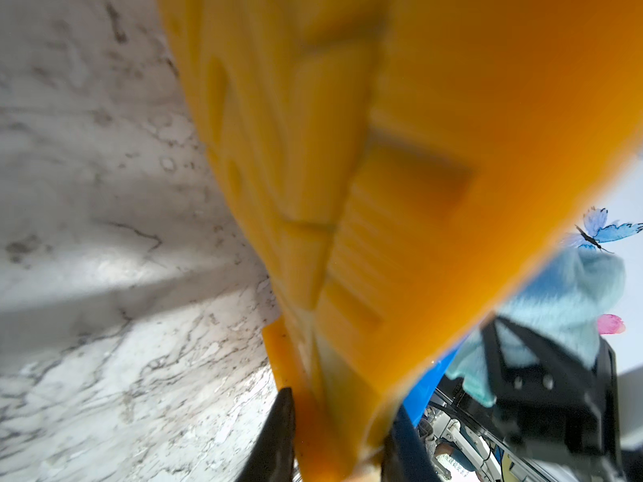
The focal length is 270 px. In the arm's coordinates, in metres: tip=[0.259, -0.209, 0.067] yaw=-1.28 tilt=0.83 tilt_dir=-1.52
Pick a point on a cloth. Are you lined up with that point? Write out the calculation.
Cloth: at (577, 288)
Going straight down, the gripper lands at: (246, 311)
Gap right in the image ≈ 0.176 m
Gap up in the image ≈ -0.035 m, ignoring height (the point only appears above the landing spot because of the viewpoint)
Image right, in the arm's axes = (cos(yaw), sin(yaw)) = (cos(-1.28), sin(-1.28)) = (0.287, -0.958)
Image up, in the arm's axes = (-sin(yaw), cos(yaw)) = (0.958, 0.287)
Move = gap right × image right + gap up × image up = 0.176 × (0.287, -0.958) + (-0.035) × (0.958, 0.287) = (0.017, -0.179) m
New position = tip + move = (0.259, -0.209) + (0.017, -0.179) = (0.276, -0.388) m
Length of the move = √(0.017² + (-0.179)²) = 0.180 m
Lined up (within 0.02 m)? 0.180 ≥ 0.02, so no
